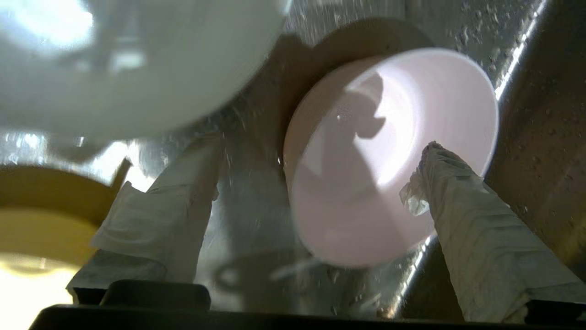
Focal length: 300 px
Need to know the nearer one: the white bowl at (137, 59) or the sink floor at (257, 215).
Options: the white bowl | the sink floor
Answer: the white bowl
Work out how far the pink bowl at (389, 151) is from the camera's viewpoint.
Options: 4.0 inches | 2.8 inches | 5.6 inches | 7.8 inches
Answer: 7.8 inches
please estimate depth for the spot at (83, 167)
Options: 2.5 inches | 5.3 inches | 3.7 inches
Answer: 5.3 inches
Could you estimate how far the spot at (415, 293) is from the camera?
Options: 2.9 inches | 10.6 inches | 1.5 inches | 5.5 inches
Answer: 10.6 inches
